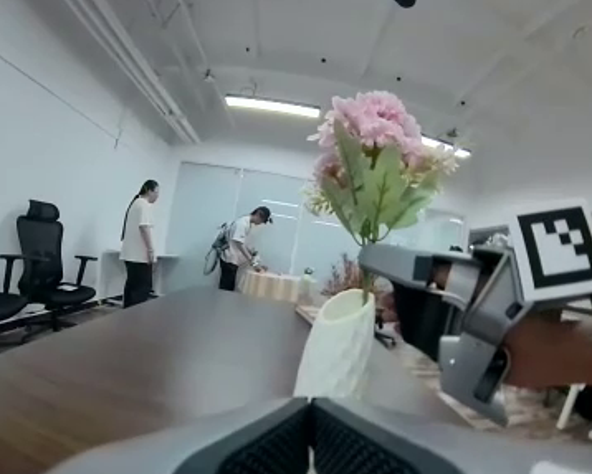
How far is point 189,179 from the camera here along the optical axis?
4018 mm

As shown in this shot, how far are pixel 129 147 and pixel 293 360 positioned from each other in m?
3.631

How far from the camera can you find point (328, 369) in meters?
0.207

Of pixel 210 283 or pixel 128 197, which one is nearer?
pixel 128 197

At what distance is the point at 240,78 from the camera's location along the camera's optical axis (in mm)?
3571

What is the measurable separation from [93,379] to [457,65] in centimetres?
408.7

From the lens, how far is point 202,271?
151.68 inches

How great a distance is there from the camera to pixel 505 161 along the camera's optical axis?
355.4 centimetres

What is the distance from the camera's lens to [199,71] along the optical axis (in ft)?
10.879

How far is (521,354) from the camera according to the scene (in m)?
0.121

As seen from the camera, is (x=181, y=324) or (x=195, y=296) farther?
(x=195, y=296)

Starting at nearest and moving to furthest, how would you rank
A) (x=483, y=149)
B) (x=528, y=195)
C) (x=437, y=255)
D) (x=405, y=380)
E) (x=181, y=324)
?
(x=437, y=255)
(x=405, y=380)
(x=181, y=324)
(x=528, y=195)
(x=483, y=149)

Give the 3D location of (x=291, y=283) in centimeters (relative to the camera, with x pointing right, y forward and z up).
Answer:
(-5.0, 291.7, -54.6)

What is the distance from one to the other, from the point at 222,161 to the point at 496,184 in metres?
4.773

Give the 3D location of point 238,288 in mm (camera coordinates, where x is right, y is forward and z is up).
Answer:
(-765, 3237, -674)

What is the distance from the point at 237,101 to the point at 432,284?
134.10 inches

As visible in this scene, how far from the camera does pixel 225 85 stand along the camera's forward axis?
373.5 cm

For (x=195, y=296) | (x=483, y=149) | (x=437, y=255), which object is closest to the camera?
(x=437, y=255)

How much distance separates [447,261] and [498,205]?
4.890 metres

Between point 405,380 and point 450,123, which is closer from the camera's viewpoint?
point 405,380

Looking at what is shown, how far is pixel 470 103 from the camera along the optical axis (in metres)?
3.090

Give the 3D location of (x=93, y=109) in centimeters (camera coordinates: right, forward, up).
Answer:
(-216.7, 219.3, 144.4)

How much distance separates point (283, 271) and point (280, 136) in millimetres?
2289
